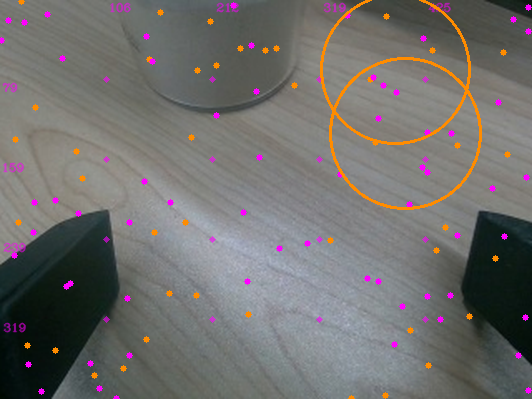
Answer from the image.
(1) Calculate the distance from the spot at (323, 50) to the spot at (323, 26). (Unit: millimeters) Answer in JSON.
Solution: {"result_mm": 13}
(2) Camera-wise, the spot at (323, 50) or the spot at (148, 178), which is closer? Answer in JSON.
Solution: {"result": "spot at (148, 178)"}
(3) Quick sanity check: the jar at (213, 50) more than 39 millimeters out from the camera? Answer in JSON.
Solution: {"result": true}
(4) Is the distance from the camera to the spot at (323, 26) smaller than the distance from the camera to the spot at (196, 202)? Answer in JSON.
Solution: {"result": false}
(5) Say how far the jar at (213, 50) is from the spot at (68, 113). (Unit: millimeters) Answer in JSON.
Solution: {"result_mm": 50}
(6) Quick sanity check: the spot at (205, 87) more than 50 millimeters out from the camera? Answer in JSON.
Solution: {"result": true}
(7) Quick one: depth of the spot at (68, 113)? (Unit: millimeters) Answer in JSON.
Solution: {"result_mm": 105}
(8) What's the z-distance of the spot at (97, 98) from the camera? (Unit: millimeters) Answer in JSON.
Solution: {"result_mm": 108}
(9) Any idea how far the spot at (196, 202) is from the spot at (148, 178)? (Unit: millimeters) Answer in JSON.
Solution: {"result_mm": 15}
